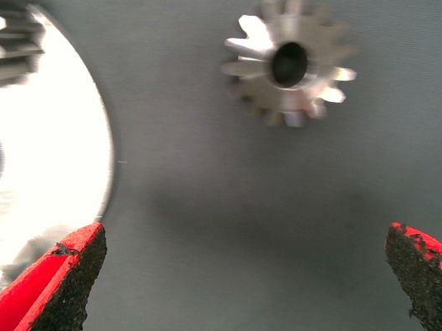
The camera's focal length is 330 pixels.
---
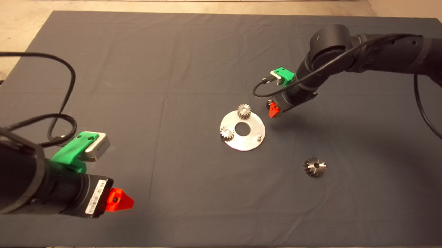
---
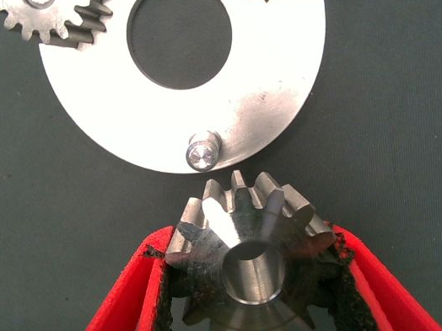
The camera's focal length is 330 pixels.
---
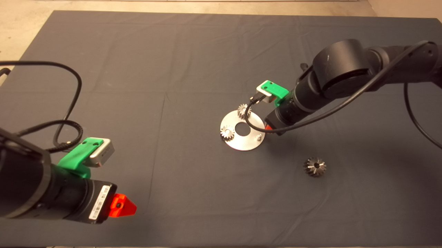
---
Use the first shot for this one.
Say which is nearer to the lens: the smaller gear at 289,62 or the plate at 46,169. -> The smaller gear.
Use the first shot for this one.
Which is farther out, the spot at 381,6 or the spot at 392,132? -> The spot at 392,132.
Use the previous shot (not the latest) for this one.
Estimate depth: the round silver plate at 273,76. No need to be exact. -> About 158 millimeters.
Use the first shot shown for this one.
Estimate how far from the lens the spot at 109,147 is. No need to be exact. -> About 129 millimeters.
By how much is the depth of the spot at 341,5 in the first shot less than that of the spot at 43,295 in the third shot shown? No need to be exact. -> 91 millimeters.
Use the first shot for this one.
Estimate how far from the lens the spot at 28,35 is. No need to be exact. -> About 108 millimeters.
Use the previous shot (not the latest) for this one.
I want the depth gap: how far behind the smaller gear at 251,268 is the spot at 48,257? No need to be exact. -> About 115 millimeters.
